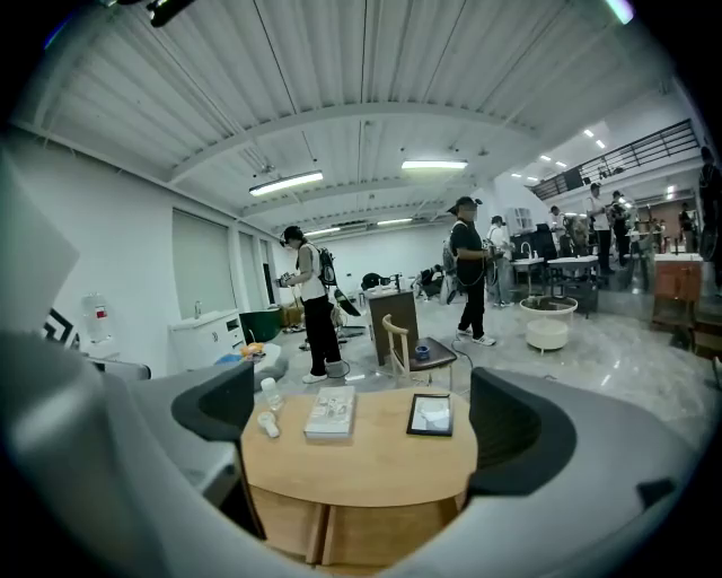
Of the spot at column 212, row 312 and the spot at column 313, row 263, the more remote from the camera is the spot at column 212, row 312.
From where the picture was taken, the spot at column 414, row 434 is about 0.45 m away.
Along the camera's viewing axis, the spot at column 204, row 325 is 1.70 m out.
